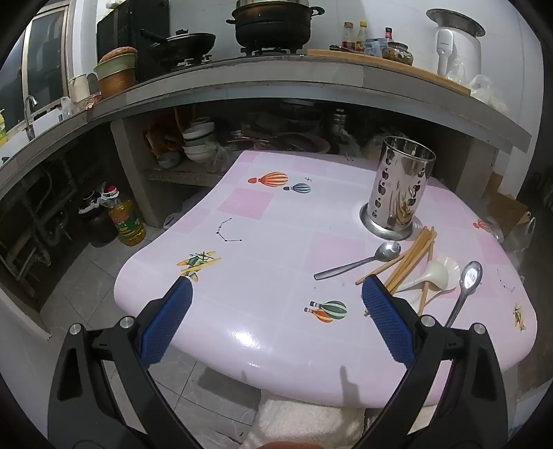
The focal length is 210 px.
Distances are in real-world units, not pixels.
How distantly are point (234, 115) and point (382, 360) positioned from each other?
1176mm

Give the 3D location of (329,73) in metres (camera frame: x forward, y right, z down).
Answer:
(0.396, 0.118, -0.337)

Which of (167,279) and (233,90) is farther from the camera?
(233,90)

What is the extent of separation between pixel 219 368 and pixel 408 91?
0.624 meters

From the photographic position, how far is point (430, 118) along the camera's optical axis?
1.347ft

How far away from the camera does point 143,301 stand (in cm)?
23.8

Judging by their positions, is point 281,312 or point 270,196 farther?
point 270,196

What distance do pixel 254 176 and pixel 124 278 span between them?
0.378 m

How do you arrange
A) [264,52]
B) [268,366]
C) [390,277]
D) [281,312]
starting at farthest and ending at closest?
1. [264,52]
2. [390,277]
3. [281,312]
4. [268,366]

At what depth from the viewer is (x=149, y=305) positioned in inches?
3.00

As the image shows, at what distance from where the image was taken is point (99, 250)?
3.051ft

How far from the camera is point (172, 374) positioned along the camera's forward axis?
51.3cm

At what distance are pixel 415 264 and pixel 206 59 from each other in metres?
0.803

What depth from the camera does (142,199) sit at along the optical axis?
0.974m

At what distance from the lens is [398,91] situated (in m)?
0.369

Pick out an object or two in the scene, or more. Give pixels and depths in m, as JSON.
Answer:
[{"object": "perforated steel utensil holder", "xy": [404, 186], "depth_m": 0.301}, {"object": "oil bottle", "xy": [126, 221], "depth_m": 0.915}, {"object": "pink table", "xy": [276, 225], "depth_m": 0.392}, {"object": "metal spoon", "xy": [359, 260], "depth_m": 0.322}]

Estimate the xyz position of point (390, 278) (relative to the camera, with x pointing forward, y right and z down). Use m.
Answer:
(0.280, 0.170, 0.089)

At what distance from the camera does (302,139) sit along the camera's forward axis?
2.515ft
